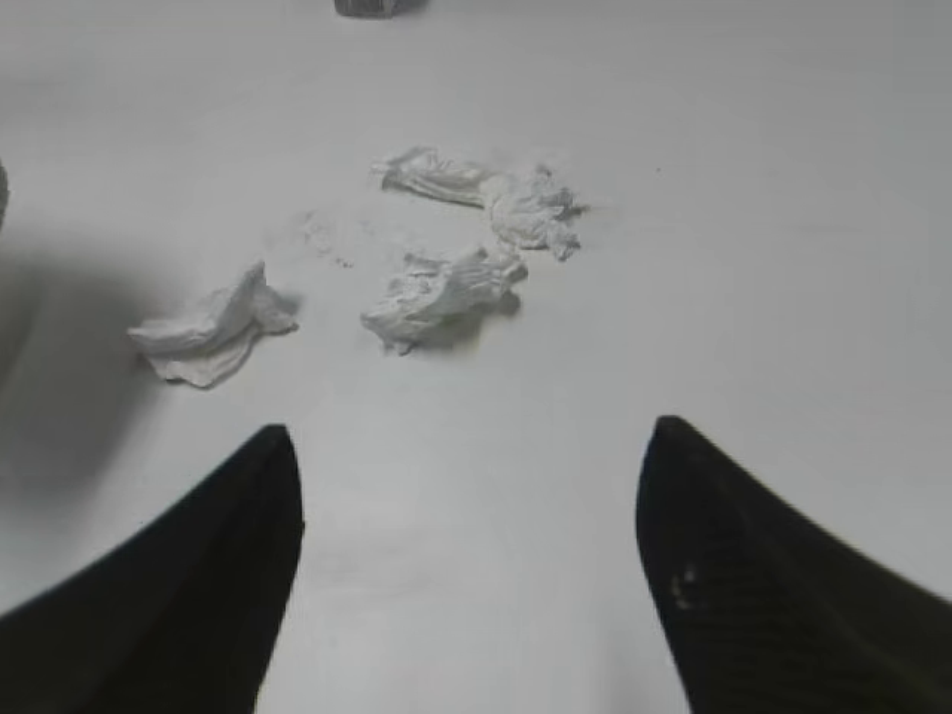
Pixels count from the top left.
Report the distance the white wad near (197, 348) lies ahead of the fingertips along the gripper's heading. In inches, please. No need to be exact.
approx. 9 inches
how far sideways is the white wad near (197, 348) from the tool tip
In inches, please. No need to be exact.
5 inches to the left
